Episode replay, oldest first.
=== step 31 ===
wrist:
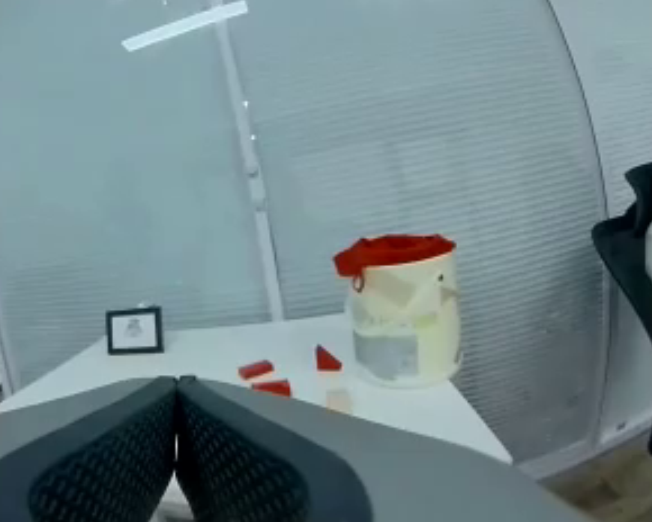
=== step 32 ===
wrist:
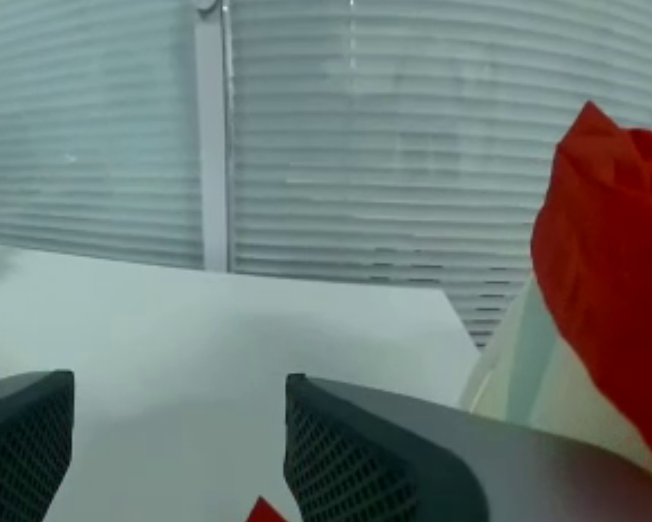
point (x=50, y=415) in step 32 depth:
6.5cm.
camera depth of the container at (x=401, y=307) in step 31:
47.9cm.
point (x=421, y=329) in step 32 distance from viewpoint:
35.0cm.
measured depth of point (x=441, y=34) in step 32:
33.8cm.
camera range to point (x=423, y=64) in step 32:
35.1cm.
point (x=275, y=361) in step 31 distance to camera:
64.4cm.
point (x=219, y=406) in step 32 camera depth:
23.2cm.
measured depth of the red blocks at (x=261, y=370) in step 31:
58.9cm.
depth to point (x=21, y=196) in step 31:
78.0cm.
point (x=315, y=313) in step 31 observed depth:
92.8cm.
